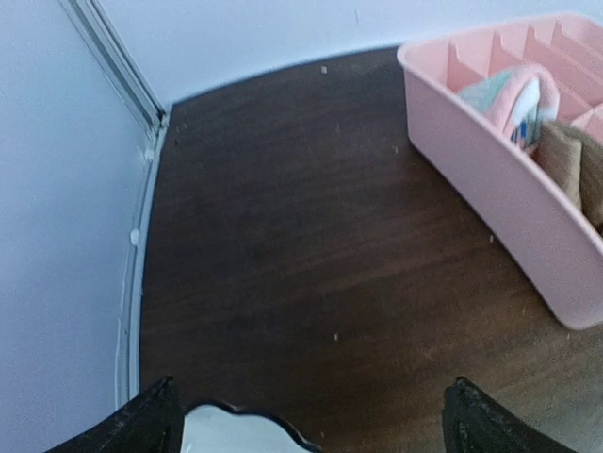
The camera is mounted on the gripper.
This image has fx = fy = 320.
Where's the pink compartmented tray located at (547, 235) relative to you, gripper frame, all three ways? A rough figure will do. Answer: Right: 5 inches / up: 1 inch / forward: 3 inches
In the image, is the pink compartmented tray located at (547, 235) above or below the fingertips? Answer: Above
